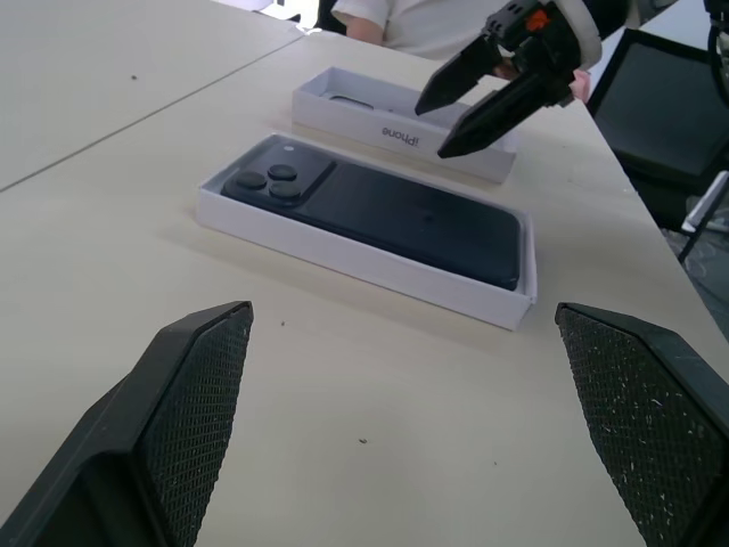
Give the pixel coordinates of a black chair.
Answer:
[672,103]

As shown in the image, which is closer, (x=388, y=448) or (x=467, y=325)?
(x=388, y=448)

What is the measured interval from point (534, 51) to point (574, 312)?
0.22 meters

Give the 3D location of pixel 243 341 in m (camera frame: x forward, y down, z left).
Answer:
(0.098, 0.014, 0.027)

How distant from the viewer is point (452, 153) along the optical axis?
305 millimetres

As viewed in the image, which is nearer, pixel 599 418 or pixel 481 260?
pixel 599 418

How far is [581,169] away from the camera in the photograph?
0.42 m

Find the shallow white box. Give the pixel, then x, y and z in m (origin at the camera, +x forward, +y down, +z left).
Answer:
(350, 254), at (0.215, -0.010, 0.007)

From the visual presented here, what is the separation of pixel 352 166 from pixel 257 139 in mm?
102

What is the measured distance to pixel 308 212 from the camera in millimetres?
221

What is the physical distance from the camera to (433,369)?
0.19 metres

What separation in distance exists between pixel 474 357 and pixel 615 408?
12.2 centimetres

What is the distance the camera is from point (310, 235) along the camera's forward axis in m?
0.21

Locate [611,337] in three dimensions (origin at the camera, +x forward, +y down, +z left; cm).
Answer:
(8.1, 1.1, -4.5)

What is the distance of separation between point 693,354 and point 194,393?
80 mm

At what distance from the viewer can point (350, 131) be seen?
366mm

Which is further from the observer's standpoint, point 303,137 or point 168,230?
point 303,137

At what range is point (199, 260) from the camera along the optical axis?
21.2 centimetres

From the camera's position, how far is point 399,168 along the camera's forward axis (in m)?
0.35
